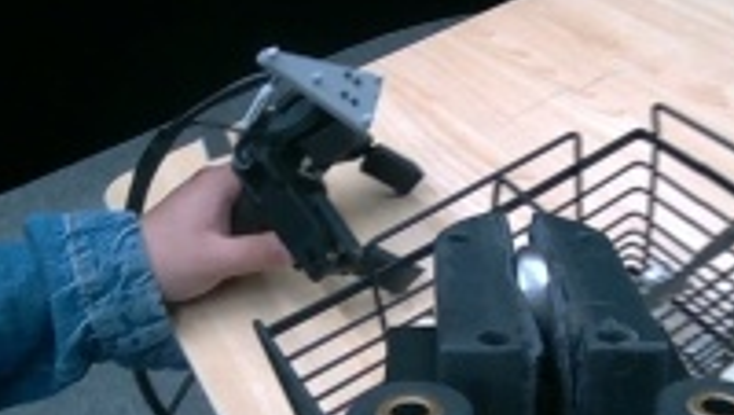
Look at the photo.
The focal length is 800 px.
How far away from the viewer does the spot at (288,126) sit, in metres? 0.445 metres
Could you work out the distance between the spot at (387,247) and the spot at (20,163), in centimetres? 113.2 centimetres
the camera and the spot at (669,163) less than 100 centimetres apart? yes
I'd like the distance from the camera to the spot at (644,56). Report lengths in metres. 0.634 metres
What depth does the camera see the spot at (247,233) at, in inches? 19.8 inches
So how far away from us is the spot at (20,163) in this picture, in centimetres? 146.7 centimetres
